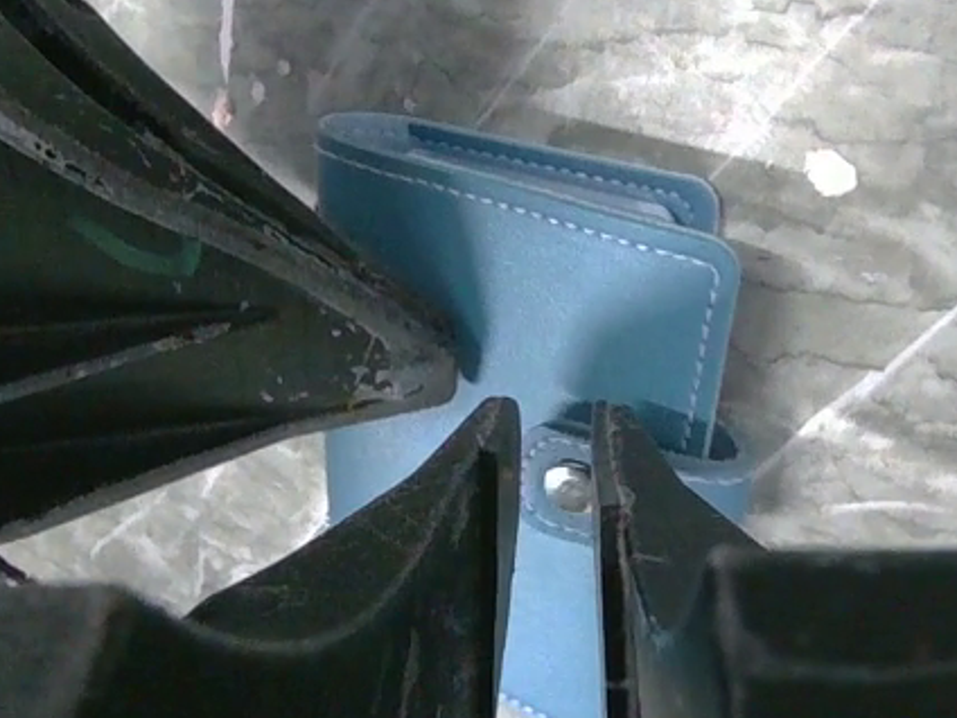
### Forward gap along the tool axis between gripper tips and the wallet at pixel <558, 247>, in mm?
Approximately 22 mm.

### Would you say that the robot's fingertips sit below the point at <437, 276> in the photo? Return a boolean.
True.

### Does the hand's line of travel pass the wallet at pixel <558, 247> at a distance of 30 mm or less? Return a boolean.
True

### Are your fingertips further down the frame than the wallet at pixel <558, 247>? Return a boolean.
True.

